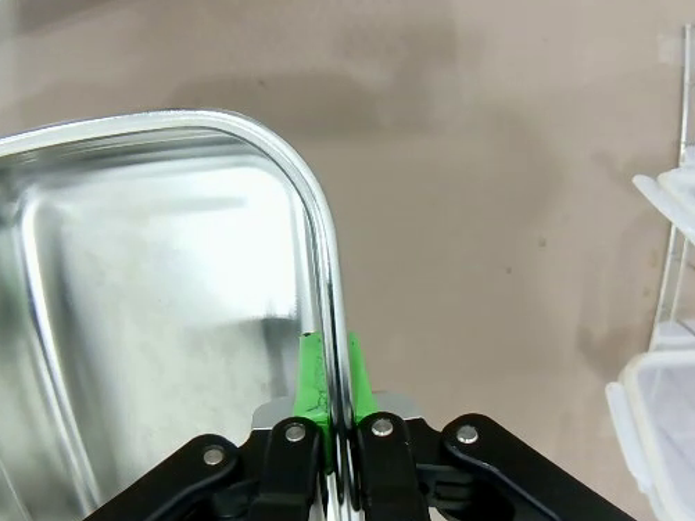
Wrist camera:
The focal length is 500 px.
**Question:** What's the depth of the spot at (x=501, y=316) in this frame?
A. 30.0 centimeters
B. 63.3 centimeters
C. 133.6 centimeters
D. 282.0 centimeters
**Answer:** A.

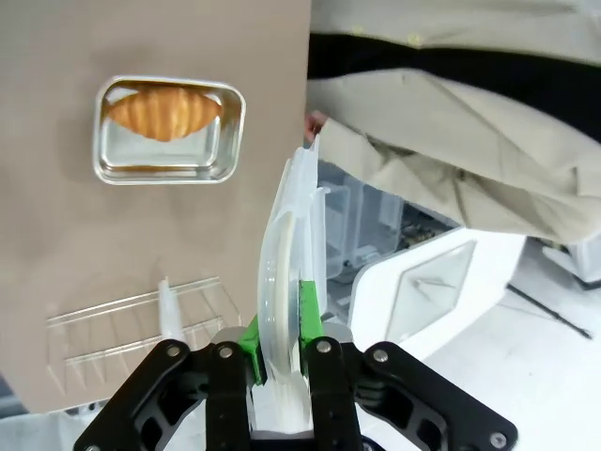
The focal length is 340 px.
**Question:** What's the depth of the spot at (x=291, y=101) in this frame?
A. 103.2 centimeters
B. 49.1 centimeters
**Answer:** B.

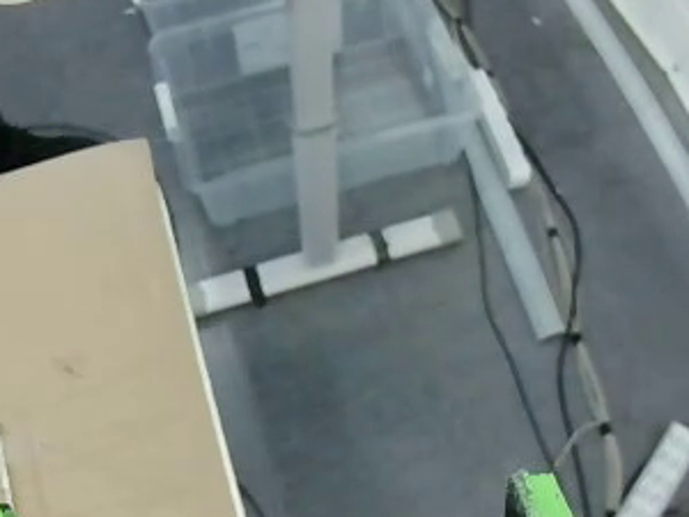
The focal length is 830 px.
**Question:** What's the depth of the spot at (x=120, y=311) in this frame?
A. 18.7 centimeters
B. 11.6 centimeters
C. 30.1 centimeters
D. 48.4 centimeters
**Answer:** D.

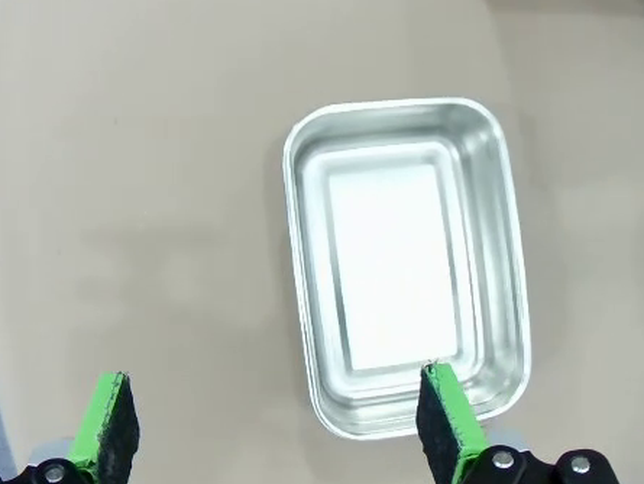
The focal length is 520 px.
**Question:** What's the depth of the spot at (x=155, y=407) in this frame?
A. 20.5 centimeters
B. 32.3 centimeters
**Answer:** B.

